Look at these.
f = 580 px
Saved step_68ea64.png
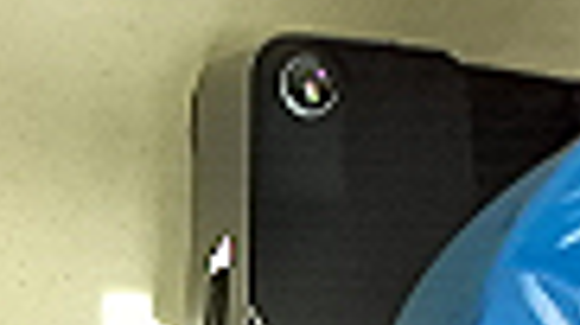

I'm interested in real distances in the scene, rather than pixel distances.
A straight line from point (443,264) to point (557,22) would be 1008 mm long.
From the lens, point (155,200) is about 773 mm away.
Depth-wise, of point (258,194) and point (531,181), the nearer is point (531,181).
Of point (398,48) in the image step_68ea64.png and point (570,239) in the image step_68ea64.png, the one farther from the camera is point (398,48) in the image step_68ea64.png.
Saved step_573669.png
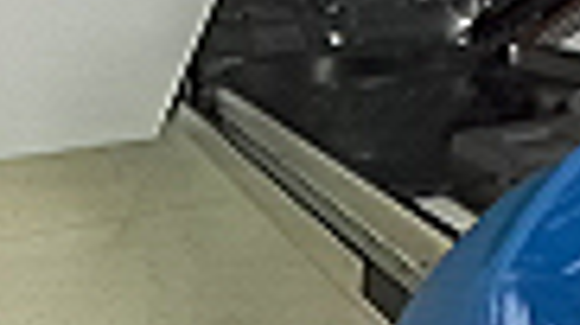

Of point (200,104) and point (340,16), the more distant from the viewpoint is point (340,16).
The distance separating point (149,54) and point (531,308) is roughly 526 mm.
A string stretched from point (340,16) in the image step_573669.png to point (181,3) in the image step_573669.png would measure 444 mm.
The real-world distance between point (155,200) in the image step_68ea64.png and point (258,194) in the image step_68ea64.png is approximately 329 mm.
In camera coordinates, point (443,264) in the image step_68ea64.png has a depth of 157 mm.
